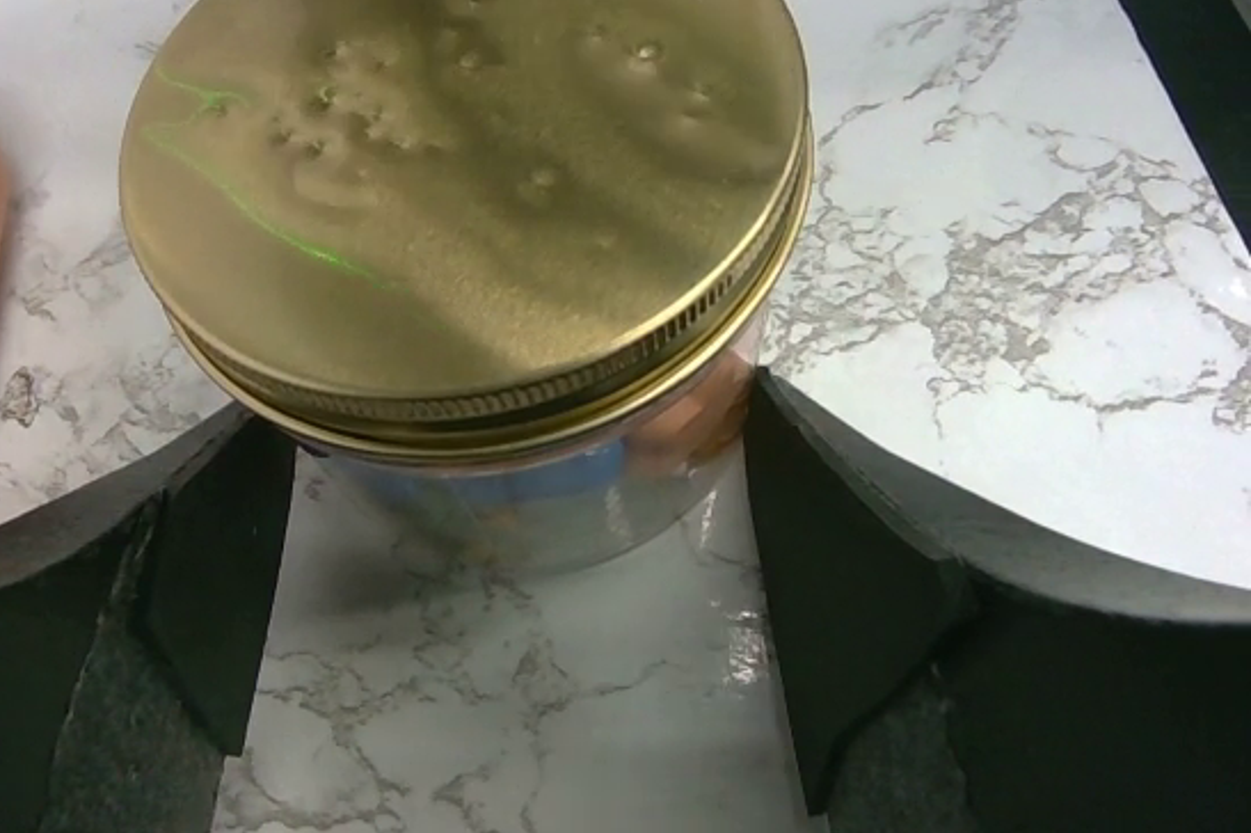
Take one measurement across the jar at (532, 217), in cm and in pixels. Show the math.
Real span ≈ 7.8 cm
Edges: (134, 107), (771, 284)
Span in the image = sqrt((771 - 134)^2 + (284 - 107)^2) = 661 px
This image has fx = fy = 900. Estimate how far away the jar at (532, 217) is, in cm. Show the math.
Distance = focal length * real span / span in the image = 900 * 7.8 / 661 = 10.6 cm
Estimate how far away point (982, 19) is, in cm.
19.5
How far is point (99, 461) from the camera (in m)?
0.163
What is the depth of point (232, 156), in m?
0.102
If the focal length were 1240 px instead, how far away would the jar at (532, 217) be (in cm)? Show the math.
Distance = focal length * real span / span in the image = 1240 * 7.8 / 661 = 14.6 cm
